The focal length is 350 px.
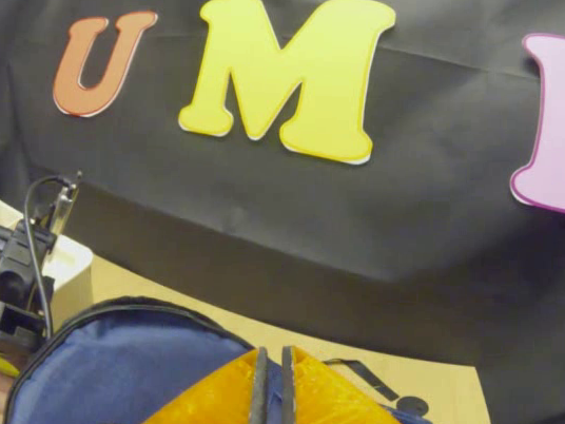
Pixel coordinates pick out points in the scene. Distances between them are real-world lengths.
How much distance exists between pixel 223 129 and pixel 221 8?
10.86 inches

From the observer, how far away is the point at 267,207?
554 millimetres

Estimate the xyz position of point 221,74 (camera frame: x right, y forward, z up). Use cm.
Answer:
(-10.5, 56.2, 27.7)

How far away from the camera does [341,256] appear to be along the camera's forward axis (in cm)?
51.8

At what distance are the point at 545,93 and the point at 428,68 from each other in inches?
7.14

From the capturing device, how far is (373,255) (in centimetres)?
50.2

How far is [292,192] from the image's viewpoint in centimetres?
53.9

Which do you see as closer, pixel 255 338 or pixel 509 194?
pixel 509 194

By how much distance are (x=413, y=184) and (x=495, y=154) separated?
0.13 metres

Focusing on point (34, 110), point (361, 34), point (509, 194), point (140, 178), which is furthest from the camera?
point (34, 110)

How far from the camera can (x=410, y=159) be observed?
46.5cm

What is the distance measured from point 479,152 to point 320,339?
44.9 cm

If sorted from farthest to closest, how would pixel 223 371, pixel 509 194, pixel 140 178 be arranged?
1. pixel 140 178
2. pixel 509 194
3. pixel 223 371

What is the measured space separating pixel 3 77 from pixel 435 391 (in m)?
1.48

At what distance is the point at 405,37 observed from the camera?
0.44 m

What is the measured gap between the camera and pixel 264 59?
529 mm

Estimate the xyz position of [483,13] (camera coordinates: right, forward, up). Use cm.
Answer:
(31.6, 39.0, 35.8)

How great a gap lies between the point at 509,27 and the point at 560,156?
0.24m

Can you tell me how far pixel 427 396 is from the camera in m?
0.46

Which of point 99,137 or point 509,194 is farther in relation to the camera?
point 99,137

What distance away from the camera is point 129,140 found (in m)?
0.64

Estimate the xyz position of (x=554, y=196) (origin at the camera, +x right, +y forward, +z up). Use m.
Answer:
(0.368, 0.361, 0.029)

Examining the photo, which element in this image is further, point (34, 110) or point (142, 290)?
point (34, 110)
